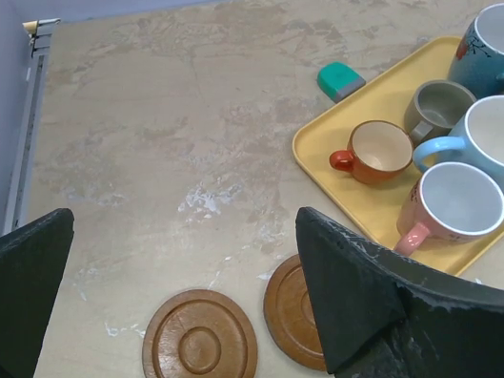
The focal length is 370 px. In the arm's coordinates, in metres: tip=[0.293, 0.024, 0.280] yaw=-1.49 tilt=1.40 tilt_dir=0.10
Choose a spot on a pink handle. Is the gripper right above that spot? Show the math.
Pink handle: pixel (418, 234)
Where the gripper would land: (218, 318)
Error right in the picture ≈ 0.181 m
Error up in the picture ≈ 0.054 m
Picture right, in the arm's axes = (cos(yaw), sin(yaw)) = (cos(-1.49), sin(-1.49)) = (0.081, -0.997)
Picture up, in the arm's axes = (-sin(yaw), cos(yaw)) = (0.997, 0.081)
Move = error right · picture right + error up · picture up = 0.181 · (0.081, -0.997) + 0.054 · (0.997, 0.081) = (0.068, -0.176) m
Goal = tip + move = (0.293, 0.024) + (0.068, -0.176) = (0.361, -0.152) m
Distance to move = √(0.068² + (-0.176)²) = 0.189 m
Lined up (within 0.02 m)? 0.189 ≥ 0.02, so no
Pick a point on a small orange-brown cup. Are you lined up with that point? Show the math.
Small orange-brown cup: pixel (377, 155)
Where the gripper would land: (218, 318)
Error right in the picture ≈ 0.176 m
Error up in the picture ≈ 0.150 m
Picture right, in the arm's axes = (cos(yaw), sin(yaw)) = (cos(-1.49), sin(-1.49)) = (0.081, -0.997)
Picture up, in the arm's axes = (-sin(yaw), cos(yaw)) = (0.997, 0.081)
Move = error right · picture right + error up · picture up = 0.176 · (0.081, -0.997) + 0.150 · (0.997, 0.081) = (0.164, -0.163) m
Goal = tip + move = (0.293, 0.024) + (0.164, -0.163) = (0.457, -0.139) m
Distance to move = √(0.164² + (-0.163)²) = 0.231 m
Lined up (within 0.02 m)? 0.231 ≥ 0.02, so no
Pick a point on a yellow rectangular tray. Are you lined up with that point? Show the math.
Yellow rectangular tray: pixel (372, 205)
Where the gripper would land: (218, 318)
Error right in the picture ≈ 0.174 m
Error up in the picture ≈ 0.112 m
Picture right, in the arm's axes = (cos(yaw), sin(yaw)) = (cos(-1.49), sin(-1.49)) = (0.081, -0.997)
Picture up, in the arm's axes = (-sin(yaw), cos(yaw)) = (0.997, 0.081)
Move = error right · picture right + error up · picture up = 0.174 · (0.081, -0.997) + 0.112 · (0.997, 0.081) = (0.126, -0.164) m
Goal = tip + move = (0.293, 0.024) + (0.126, -0.164) = (0.419, -0.140) m
Distance to move = √(0.126² + (-0.164)²) = 0.207 m
Lined up (within 0.02 m)? 0.207 ≥ 0.02, so no
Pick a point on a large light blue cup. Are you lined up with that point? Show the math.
Large light blue cup: pixel (475, 141)
Where the gripper would land: (218, 318)
Error right in the picture ≈ 0.255 m
Error up in the picture ≈ 0.139 m
Picture right, in the arm's axes = (cos(yaw), sin(yaw)) = (cos(-1.49), sin(-1.49)) = (0.081, -0.997)
Picture up, in the arm's axes = (-sin(yaw), cos(yaw)) = (0.997, 0.081)
Move = error right · picture right + error up · picture up = 0.255 · (0.081, -0.997) + 0.139 · (0.997, 0.081) = (0.159, -0.243) m
Goal = tip + move = (0.293, 0.024) + (0.159, -0.243) = (0.452, -0.219) m
Distance to move = √(0.159² + (-0.243)²) = 0.290 m
Lined up (within 0.02 m)? 0.290 ≥ 0.02, so no
